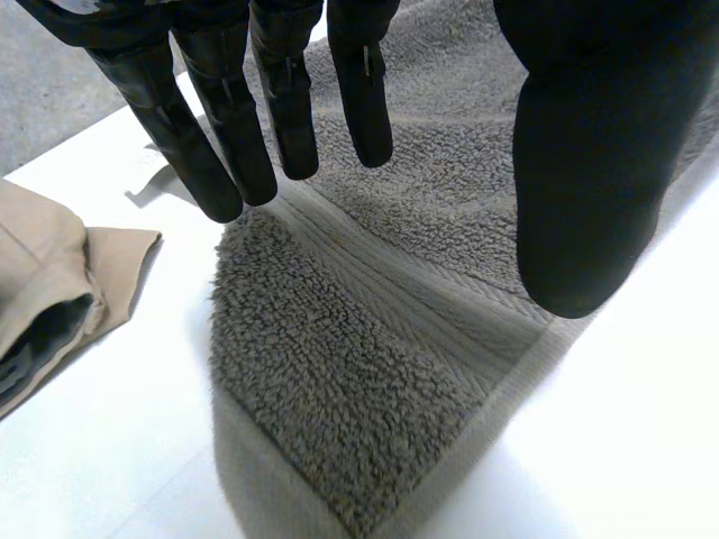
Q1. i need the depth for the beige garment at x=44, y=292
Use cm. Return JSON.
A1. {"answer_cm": 19.2}

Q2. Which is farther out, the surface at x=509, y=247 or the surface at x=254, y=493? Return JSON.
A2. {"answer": "surface at x=509, y=247"}

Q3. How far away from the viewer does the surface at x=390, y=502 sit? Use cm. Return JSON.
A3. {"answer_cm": 12.0}

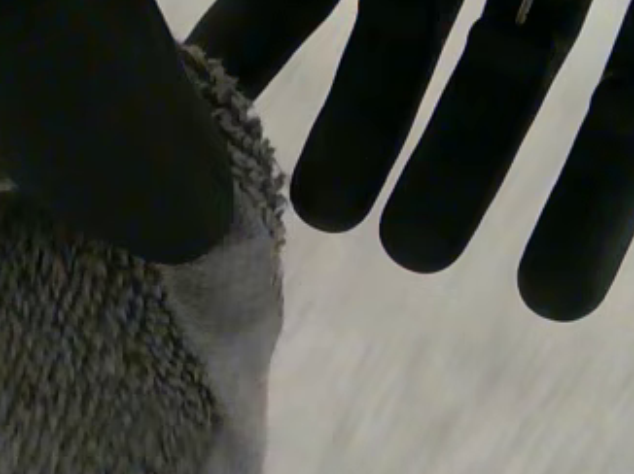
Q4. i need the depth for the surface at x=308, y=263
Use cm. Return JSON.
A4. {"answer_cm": 52.8}

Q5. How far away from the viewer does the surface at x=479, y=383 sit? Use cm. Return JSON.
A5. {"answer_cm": 51.8}

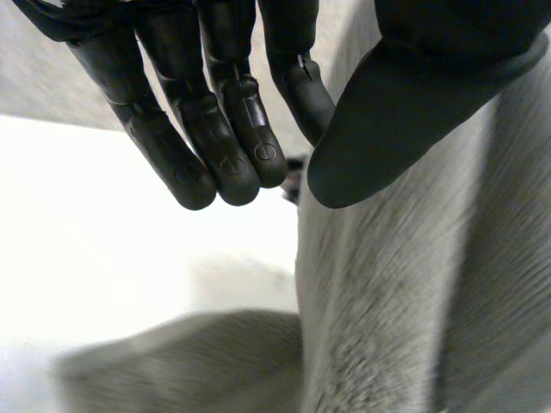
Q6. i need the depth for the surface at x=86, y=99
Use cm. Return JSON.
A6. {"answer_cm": 62.3}

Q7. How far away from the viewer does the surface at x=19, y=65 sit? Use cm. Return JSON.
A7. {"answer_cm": 53.6}

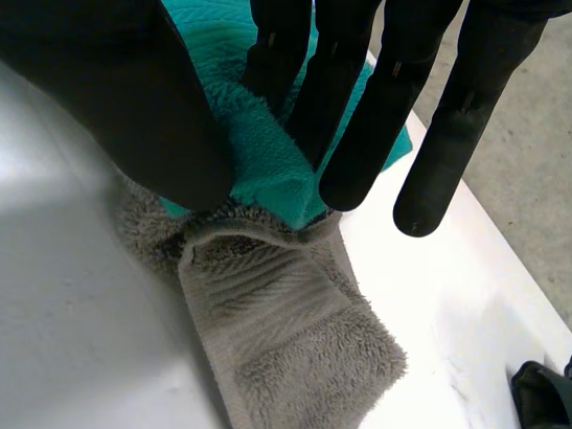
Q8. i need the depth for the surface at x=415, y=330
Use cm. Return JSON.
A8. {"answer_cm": 26.4}

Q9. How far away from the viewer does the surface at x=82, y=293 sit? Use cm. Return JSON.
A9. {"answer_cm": 13.1}

